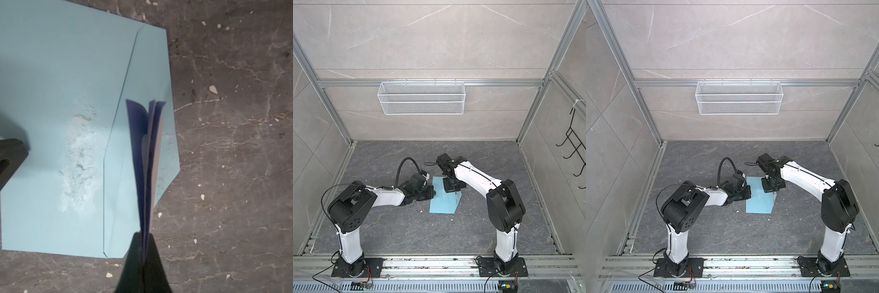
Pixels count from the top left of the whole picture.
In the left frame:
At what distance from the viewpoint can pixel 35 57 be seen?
128 millimetres

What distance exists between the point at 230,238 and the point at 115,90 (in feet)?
0.687

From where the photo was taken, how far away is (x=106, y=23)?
0.127m

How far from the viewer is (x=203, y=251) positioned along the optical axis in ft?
0.669

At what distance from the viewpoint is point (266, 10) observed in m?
0.138

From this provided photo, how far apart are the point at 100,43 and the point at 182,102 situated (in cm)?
8.2

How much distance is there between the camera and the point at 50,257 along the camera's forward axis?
0.182 meters

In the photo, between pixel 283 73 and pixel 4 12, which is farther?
pixel 283 73

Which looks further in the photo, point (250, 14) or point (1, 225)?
point (1, 225)

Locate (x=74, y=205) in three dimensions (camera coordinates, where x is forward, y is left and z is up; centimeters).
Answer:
(16.6, 7.3, -5.7)

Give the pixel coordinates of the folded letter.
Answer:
(148, 152)

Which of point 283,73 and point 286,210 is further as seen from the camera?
point 286,210

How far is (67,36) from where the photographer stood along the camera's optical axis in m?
0.126

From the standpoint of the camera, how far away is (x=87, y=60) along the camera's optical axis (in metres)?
0.132

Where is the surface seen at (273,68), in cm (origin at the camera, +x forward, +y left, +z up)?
(15.2, -11.7, 6.7)

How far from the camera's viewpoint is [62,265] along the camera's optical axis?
0.187 m

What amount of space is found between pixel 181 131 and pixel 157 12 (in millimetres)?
93

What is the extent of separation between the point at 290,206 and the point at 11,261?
12.89 inches
